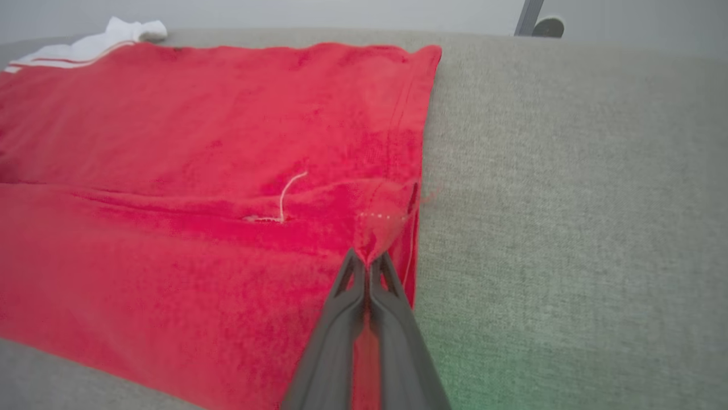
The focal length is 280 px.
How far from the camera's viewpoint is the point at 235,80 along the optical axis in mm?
211

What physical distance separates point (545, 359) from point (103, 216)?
0.798ft

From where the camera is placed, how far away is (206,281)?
13.8 centimetres

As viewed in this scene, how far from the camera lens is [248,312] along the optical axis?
0.427 ft

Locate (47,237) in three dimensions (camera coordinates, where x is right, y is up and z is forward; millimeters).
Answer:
(-188, -19, 159)

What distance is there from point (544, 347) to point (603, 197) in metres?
0.09

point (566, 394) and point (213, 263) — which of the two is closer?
point (566, 394)

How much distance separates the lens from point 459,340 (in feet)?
0.39

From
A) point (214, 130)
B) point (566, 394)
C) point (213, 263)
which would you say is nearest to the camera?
point (566, 394)

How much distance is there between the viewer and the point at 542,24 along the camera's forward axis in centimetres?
38.7

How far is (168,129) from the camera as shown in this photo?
192mm

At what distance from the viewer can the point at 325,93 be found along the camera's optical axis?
0.19 m

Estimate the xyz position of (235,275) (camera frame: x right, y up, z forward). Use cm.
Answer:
(-6.3, -3.4, 13.8)

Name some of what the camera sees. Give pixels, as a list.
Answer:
- metal post (528, 13)
- loose thread (282, 200)

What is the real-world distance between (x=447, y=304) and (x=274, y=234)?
3.57 inches

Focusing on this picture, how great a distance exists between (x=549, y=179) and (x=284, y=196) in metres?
0.14

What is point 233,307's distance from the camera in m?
0.13

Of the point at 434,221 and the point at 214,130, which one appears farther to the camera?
the point at 214,130
